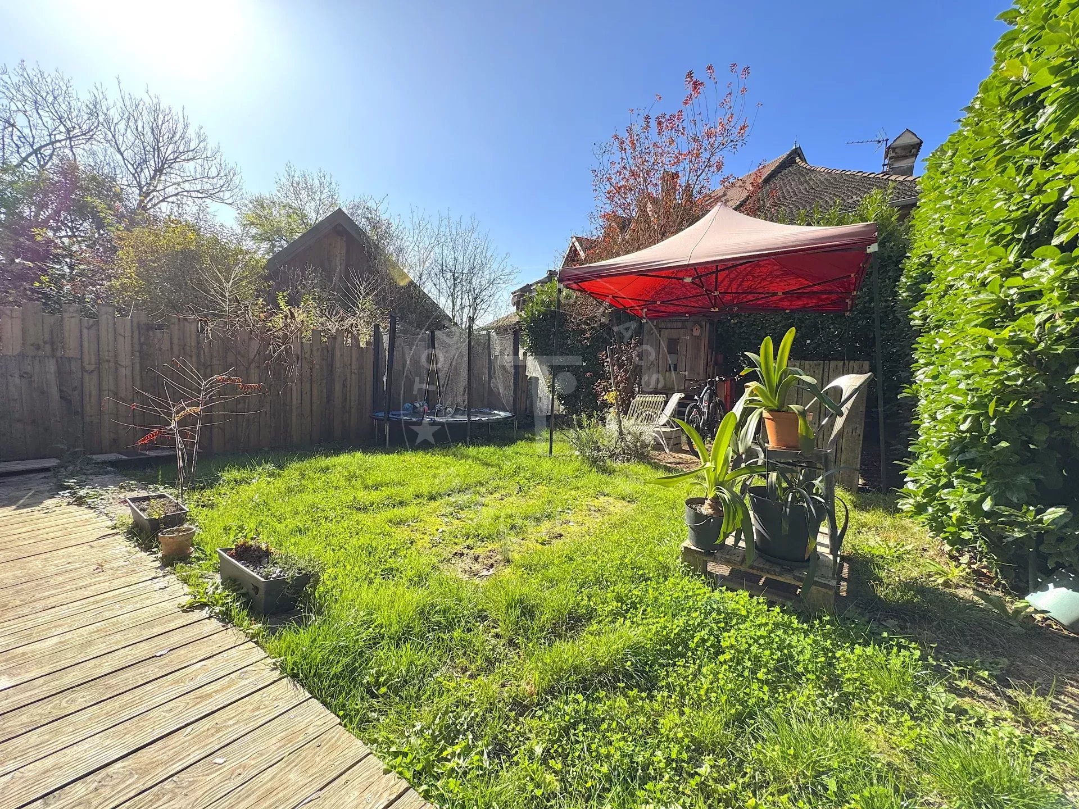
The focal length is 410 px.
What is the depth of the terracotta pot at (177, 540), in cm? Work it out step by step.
Edge pixels: (157, 535), (194, 535)
True size ≈ 22.4 cm
Apparent size = 194 - 157 = 37 px
Distance from the camera = focal length × true size / apparent size = 410 × 22.4 / 37 = 248.2 cm
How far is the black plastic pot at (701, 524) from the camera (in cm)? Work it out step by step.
Edge pixels: (702, 497), (702, 550)
True size ≈ 30.2 cm
Apparent size = 550 - 497 = 53 px
Distance from the camera = focal length × true size / apparent size = 410 × 30.2 / 53 = 233.6 cm
